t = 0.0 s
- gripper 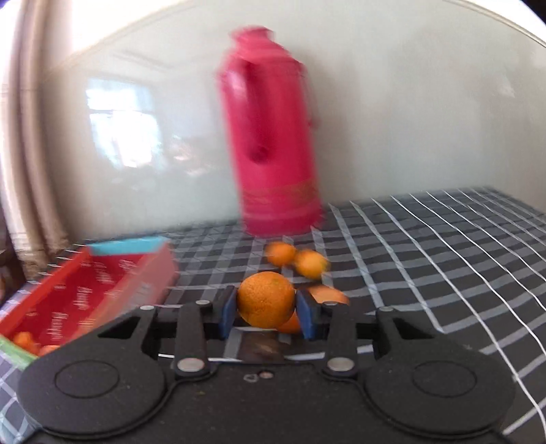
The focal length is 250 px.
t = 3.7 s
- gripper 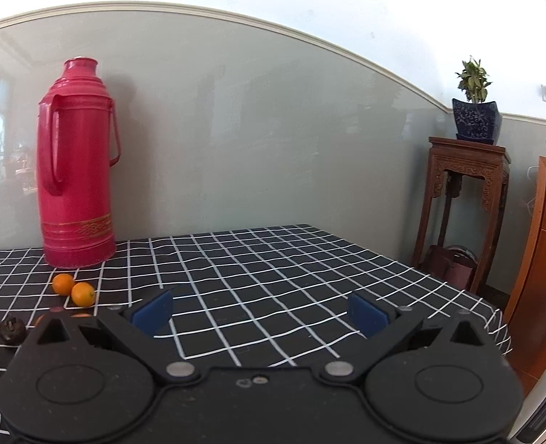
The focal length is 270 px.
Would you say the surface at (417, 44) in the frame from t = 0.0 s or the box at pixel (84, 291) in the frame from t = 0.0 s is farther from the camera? The farther one is the surface at (417, 44) in the frame from t = 0.0 s.
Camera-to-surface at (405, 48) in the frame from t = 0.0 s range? 15.4 inches from the camera.
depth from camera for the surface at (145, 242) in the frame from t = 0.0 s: That's 13.1 inches.
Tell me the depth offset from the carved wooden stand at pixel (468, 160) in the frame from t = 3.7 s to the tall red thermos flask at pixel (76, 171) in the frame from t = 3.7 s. Approximately -15.8 inches.
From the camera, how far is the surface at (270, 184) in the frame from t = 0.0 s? 15.3 inches or so.
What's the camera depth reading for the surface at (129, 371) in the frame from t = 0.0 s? Approximately 1.9 inches.
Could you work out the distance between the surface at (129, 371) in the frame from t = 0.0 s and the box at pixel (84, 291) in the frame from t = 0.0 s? My estimate is 14.6 inches.
